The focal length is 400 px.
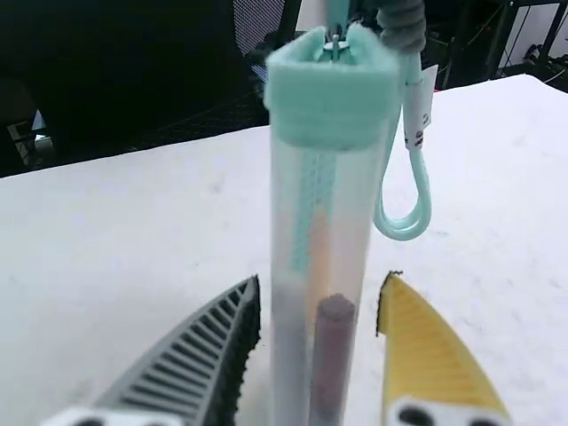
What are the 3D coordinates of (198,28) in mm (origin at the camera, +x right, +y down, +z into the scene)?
(-123, -265, 586)

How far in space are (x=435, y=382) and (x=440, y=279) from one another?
256 mm

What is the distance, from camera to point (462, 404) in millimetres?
76

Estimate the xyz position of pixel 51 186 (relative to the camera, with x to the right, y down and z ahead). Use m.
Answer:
(-0.254, -0.027, 0.442)

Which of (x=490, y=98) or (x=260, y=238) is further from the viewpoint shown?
(x=490, y=98)

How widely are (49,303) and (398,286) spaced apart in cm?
29.9

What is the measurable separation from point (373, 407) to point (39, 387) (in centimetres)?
21.7

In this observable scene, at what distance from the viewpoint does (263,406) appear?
0.247 meters

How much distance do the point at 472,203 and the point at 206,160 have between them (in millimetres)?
290

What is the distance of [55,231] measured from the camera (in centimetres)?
38.6

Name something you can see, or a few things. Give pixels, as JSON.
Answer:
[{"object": "purple pen", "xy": [333, 356]}, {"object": "orange pencil", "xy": [319, 257]}]

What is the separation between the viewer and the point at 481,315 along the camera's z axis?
293mm

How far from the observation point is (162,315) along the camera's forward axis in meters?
0.306

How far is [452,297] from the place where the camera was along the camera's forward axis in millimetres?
306

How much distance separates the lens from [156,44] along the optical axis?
0.568m

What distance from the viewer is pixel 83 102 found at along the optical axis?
58.3cm

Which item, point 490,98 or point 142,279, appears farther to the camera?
point 490,98
